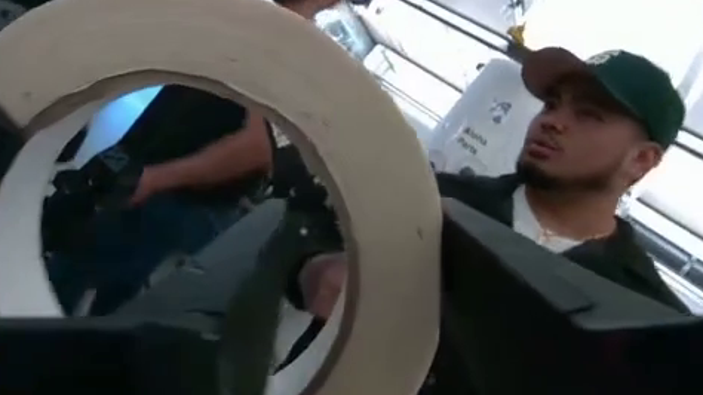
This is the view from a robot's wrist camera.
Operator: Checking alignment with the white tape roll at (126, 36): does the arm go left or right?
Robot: left
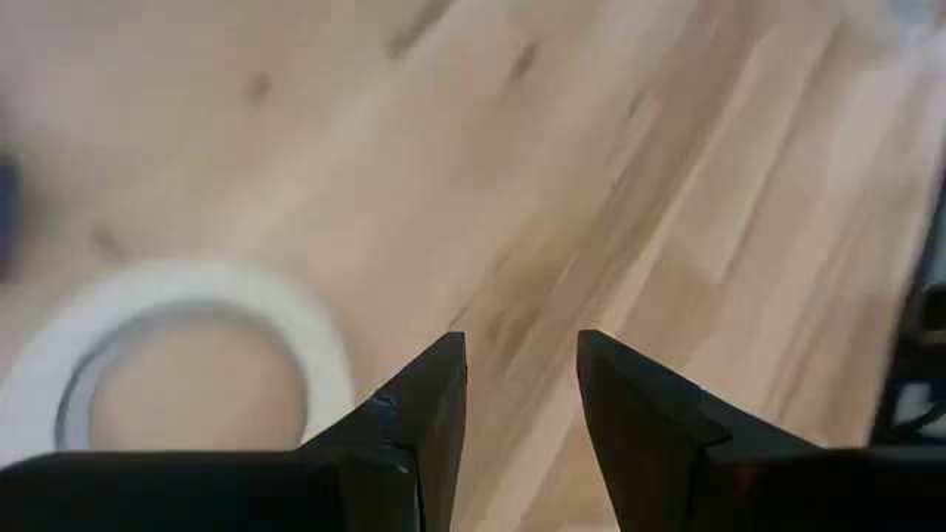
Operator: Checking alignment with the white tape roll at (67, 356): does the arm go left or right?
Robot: left
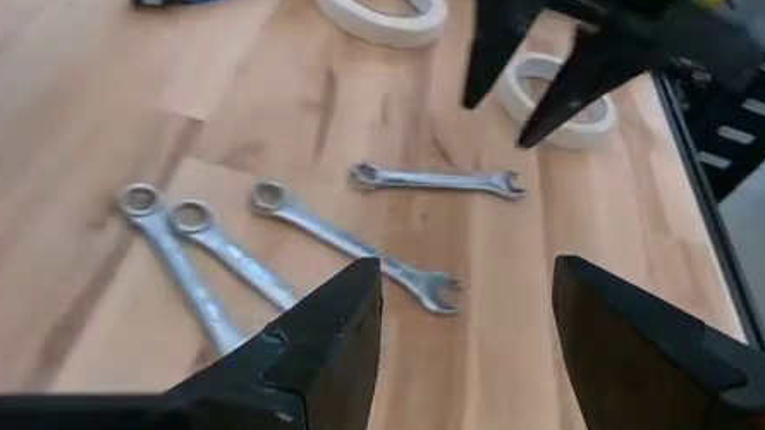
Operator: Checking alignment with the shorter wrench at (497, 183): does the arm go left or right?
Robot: right
